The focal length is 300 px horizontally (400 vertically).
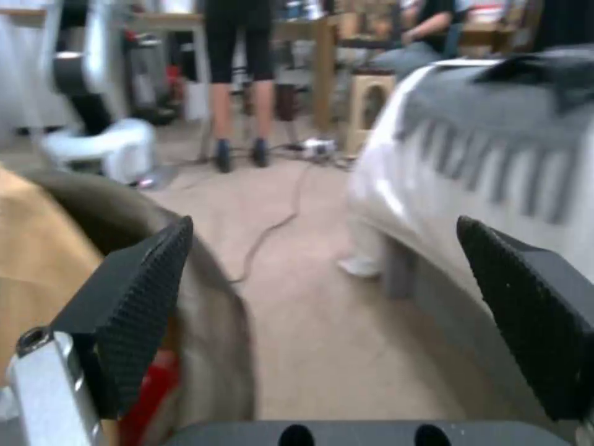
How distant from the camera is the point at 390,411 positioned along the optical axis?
678mm

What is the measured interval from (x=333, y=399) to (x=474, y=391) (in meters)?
0.34

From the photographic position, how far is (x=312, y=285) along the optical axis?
1.05 metres

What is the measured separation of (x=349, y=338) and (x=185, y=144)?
6.546ft

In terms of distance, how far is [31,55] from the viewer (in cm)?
217.5

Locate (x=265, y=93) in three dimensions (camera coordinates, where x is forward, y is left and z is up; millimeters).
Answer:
(1969, 213, 624)

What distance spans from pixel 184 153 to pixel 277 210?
1085 millimetres

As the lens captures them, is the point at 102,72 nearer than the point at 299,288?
No

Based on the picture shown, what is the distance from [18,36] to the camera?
6.645 ft

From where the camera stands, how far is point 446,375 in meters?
0.75

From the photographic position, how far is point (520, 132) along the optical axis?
1.555 ft

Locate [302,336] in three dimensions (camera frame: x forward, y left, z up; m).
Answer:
(0.866, -0.012, -0.246)

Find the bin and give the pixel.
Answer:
(210, 323)

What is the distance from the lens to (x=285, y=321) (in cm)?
91.8

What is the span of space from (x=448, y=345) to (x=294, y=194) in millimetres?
1021

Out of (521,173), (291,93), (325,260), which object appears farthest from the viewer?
(291,93)

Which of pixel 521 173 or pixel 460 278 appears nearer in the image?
pixel 521 173

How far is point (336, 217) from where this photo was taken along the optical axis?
1441 millimetres
